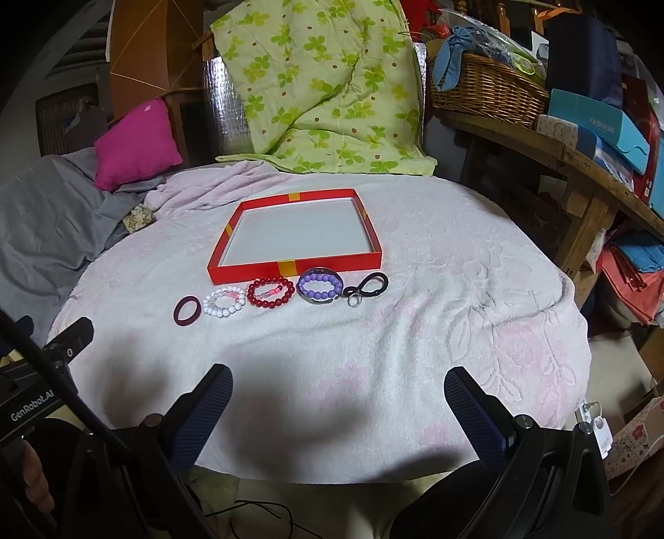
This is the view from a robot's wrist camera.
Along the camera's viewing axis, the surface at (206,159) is 1019 mm out.
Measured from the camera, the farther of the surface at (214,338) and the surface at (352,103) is the surface at (352,103).
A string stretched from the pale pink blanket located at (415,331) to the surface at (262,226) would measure 362 mm.
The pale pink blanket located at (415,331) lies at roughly 294 mm from the camera.
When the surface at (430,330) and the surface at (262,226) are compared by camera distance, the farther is the surface at (262,226).
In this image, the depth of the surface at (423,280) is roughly 364 mm.
